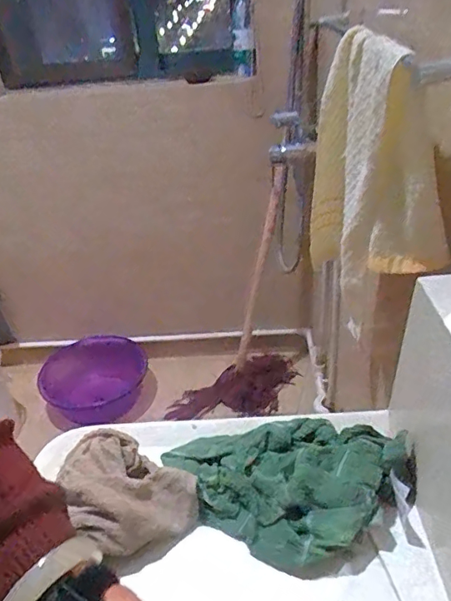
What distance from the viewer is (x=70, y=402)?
1.827m

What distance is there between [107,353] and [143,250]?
0.409m

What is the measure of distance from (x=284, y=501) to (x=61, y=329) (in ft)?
5.571

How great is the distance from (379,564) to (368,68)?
1.630 feet

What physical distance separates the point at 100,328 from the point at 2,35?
104.3 cm

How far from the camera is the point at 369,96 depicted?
0.534 m

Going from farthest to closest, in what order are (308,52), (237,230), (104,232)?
(104,232) → (237,230) → (308,52)

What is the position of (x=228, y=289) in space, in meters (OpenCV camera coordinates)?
(0.012, -0.039, 1.780)

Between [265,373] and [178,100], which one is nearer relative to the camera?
[178,100]

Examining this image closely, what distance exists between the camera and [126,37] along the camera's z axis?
1.604 m

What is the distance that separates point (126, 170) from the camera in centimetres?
165.3

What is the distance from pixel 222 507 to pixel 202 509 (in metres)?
0.021

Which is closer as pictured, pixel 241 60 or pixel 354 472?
pixel 354 472

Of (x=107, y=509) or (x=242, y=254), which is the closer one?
(x=107, y=509)

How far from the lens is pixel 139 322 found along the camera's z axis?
77.90 inches

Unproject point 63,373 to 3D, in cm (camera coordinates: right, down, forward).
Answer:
(-59.5, 26.9, 184.5)

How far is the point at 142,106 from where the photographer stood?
1611mm

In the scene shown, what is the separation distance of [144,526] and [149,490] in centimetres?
4.0

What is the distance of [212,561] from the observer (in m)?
0.481

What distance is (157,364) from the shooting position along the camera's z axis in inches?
78.24

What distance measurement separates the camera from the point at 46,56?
5.245ft

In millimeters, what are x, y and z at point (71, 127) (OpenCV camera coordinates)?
(-491, -550, 1613)

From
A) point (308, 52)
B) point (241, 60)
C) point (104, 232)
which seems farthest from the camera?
point (104, 232)
